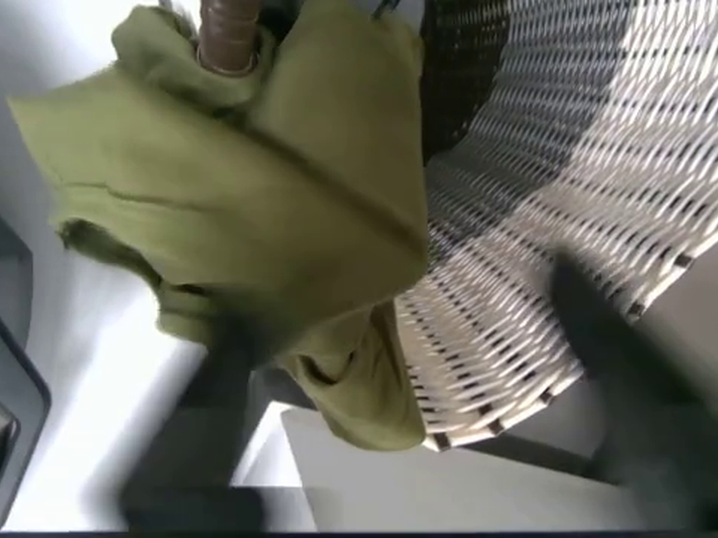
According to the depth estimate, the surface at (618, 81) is 0.344 meters from the camera.
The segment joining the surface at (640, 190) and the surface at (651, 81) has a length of 0.089 meters.
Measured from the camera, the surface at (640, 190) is 0.287 meters away.
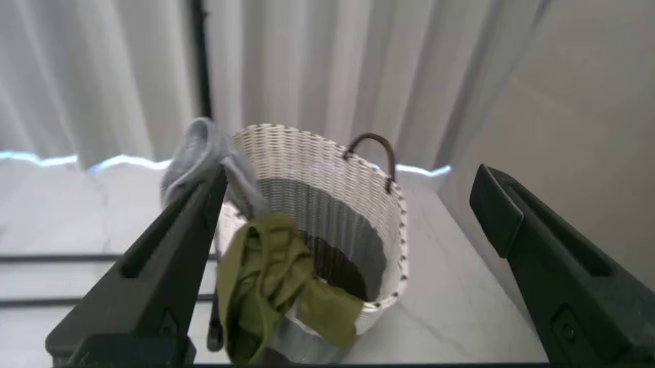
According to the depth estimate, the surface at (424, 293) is 0.985 meters from the camera.
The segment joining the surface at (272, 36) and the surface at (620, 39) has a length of 0.964 meters.
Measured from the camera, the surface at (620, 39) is 0.796 meters away.
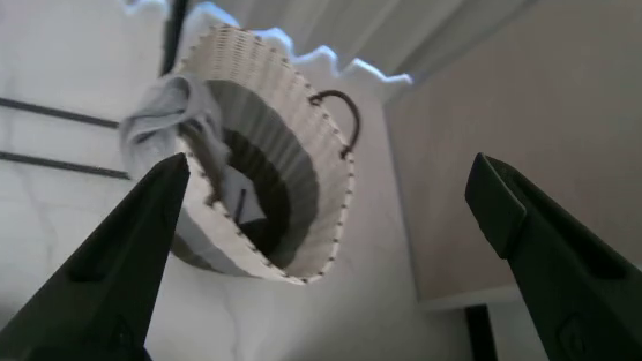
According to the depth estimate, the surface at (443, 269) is 1.185 meters from the camera.
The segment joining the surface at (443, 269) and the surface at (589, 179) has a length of 0.469 meters.
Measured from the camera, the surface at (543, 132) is 1.012 meters away.
